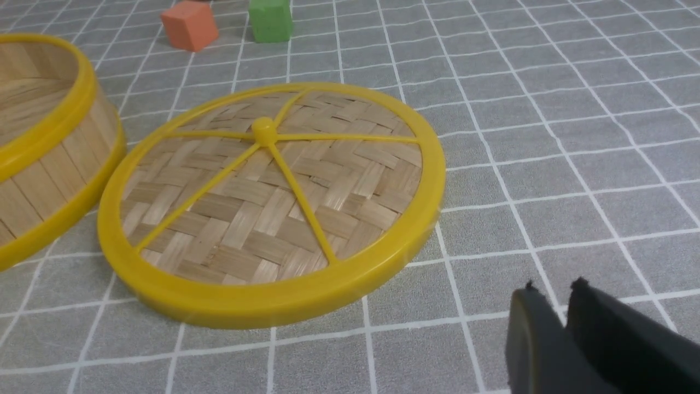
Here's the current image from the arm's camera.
If I'm looking through this camera, how far away is the surface at (559,303)? No need to be exact.
Answer:
25 cm
What is the distance between the camera and the surface at (279,75)? No need to be exact.
Answer:
45 cm
From this vantage point, how far off is the surface at (549,185)? No need to be exact.
Answer:
31 cm
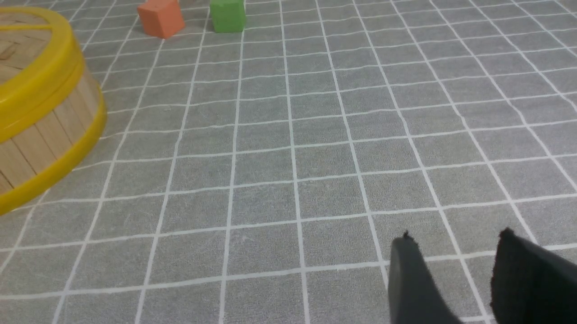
If I'm looking through this camera, how far away is the surface at (300,229)? No need to be exact.
Answer:
28 cm
What is the distance between the camera and the surface at (450,218)? No need to be exact.
Answer:
27 cm
From this vantage point, how far off is the surface at (319,159)? No need to be exact.
Answer:
32 cm
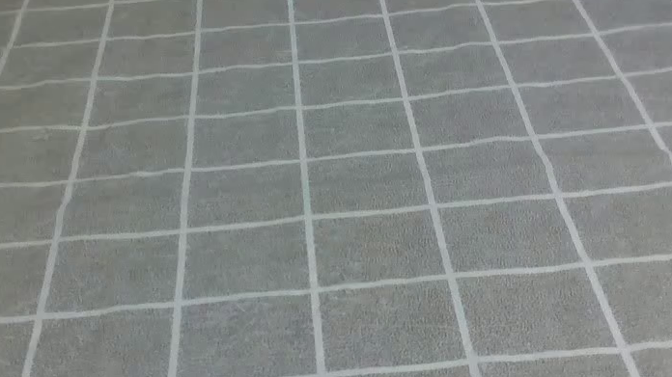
If I'm looking through this camera, how far away is the surface at (247,371)? No need to be exact.
Answer:
28 cm
What is the distance between the camera and the surface at (629,120)? No need to be exact.
Answer:
37 cm
From this vantage point, how far off is the surface at (626,214)? No need to be exact.
Answer:
33 cm
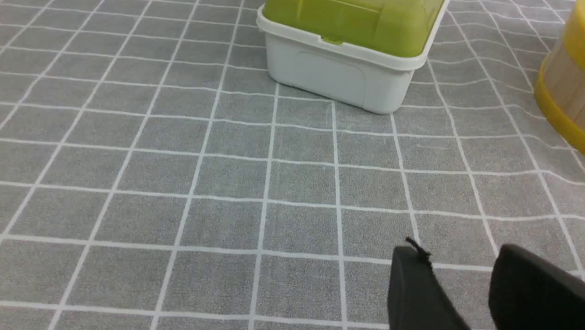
If I'm looking through this camera, how far away is the surface at (16,211)? No need to be exact.
Answer:
28 cm
What is the distance between the camera and the surface at (355,163)? No need to be exact.
Answer:
35 cm
From this vantage point, how far off is the surface at (289,38)? No need to be exact.
Answer:
36 cm
